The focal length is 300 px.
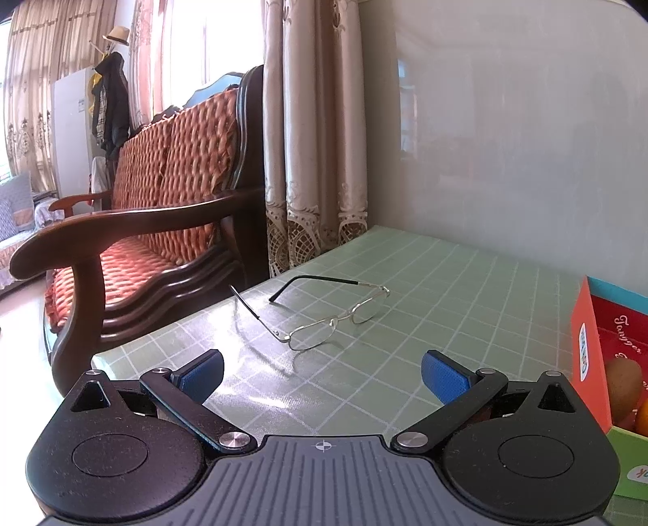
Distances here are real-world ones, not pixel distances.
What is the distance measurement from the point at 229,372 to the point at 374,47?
0.64 meters

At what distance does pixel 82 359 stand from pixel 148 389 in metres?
0.56

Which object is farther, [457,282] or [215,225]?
[215,225]

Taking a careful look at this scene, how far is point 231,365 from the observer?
23.8 cm

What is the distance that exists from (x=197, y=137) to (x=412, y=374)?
0.83 meters

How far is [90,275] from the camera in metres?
0.43

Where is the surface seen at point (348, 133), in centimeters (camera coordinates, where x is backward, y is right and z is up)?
(-52.7, 4.8, 27.8)

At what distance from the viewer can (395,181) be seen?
57.9 centimetres

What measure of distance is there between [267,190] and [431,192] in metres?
0.32

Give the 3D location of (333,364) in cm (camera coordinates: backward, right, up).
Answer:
(-23.9, 0.8, -6.8)

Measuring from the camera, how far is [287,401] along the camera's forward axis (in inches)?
8.01

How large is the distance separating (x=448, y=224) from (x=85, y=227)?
0.65 metres

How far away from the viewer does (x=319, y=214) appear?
60.0 cm

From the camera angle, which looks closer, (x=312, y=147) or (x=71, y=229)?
(x=71, y=229)

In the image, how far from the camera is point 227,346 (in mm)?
260

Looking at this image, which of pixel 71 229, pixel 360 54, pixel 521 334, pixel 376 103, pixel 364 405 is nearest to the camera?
pixel 364 405

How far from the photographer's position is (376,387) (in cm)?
21.5

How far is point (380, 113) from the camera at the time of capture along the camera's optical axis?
21.37 inches

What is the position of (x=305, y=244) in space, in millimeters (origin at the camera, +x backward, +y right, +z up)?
(-593, -34, 68)

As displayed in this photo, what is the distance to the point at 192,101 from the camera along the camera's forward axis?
0.85 meters

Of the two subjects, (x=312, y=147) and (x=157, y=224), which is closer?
(x=157, y=224)

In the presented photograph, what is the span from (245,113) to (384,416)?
67.7 centimetres

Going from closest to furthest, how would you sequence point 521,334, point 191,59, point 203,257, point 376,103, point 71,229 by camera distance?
1. point 521,334
2. point 71,229
3. point 376,103
4. point 203,257
5. point 191,59
